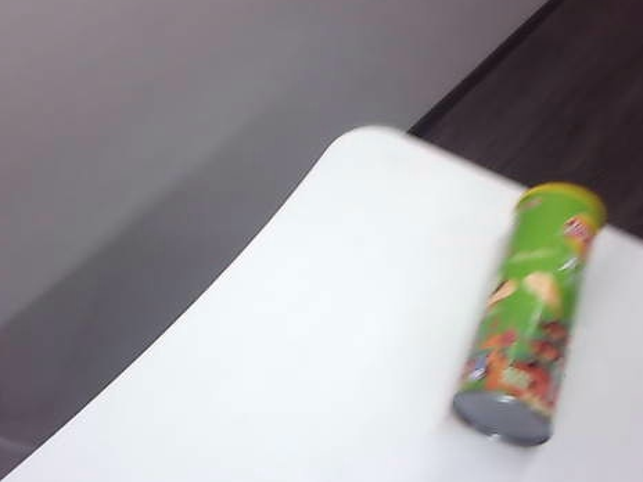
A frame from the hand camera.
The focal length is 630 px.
What is the distance between the camera and pixel <186, 108>? Answer in millimeters. Just the number. 946
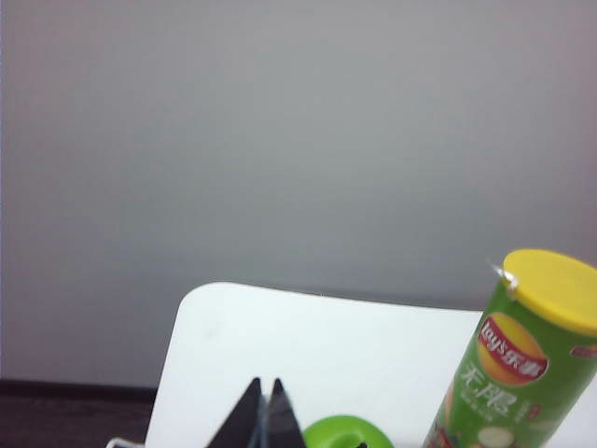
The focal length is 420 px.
What is the distance between the camera and pixel <210, 195>? Answer in millimeters. Just the number. 828
